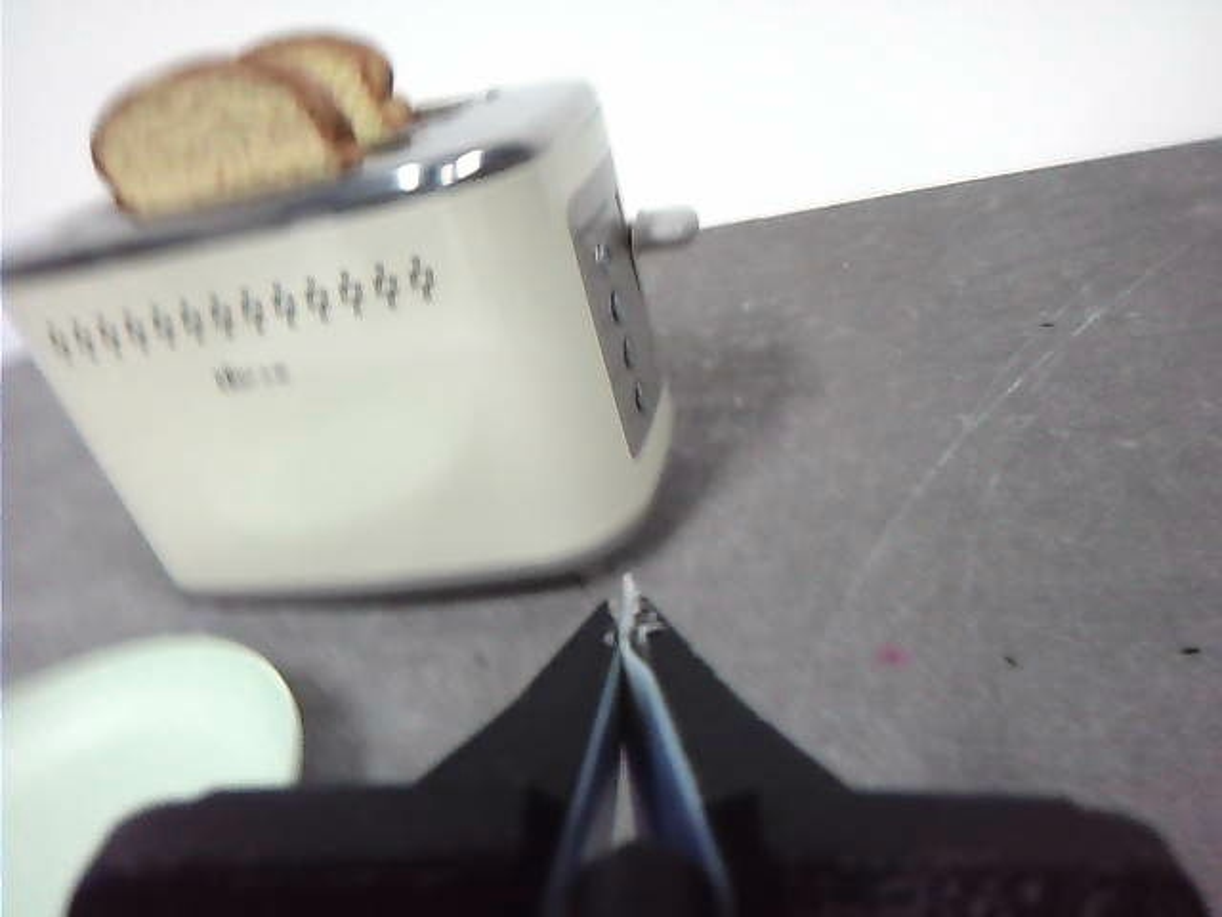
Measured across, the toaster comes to 16.9 cm.
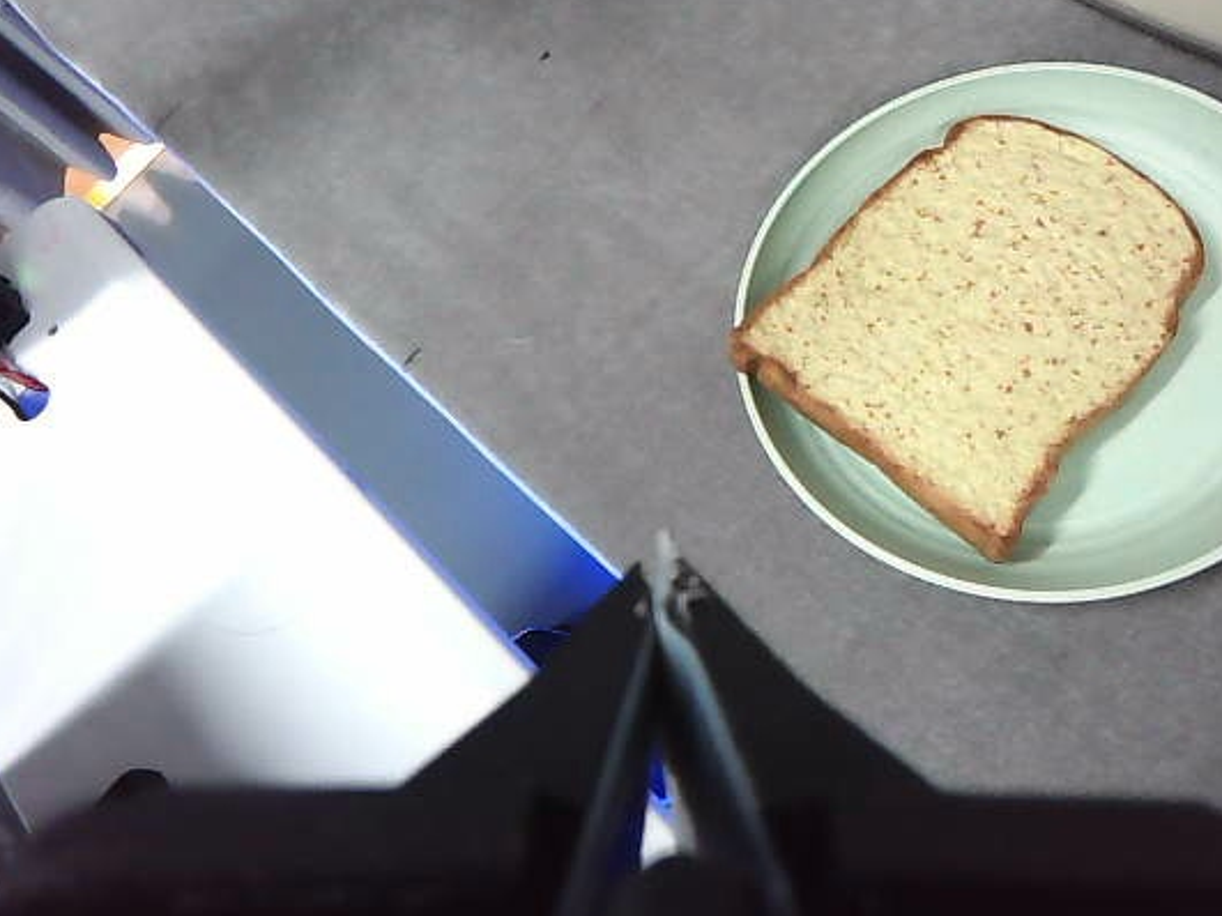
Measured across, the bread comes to 10.9 cm.
